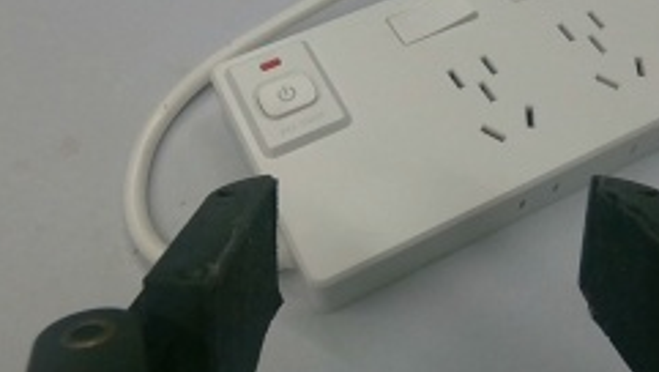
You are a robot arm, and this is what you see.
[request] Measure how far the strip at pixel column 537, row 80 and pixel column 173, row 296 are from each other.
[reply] roughly 15.1 centimeters
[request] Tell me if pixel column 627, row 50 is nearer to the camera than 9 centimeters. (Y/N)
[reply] N
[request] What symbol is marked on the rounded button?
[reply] A power symbol
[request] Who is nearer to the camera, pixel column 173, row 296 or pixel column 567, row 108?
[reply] pixel column 173, row 296
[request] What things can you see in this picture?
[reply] A white power strip with its cord on a pale surface, and two dark gripper jaws.
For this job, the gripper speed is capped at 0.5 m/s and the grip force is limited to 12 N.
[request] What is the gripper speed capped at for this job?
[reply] 0.5 m/s
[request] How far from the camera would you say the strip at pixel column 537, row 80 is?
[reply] roughly 18.7 centimeters
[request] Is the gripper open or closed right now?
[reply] Open
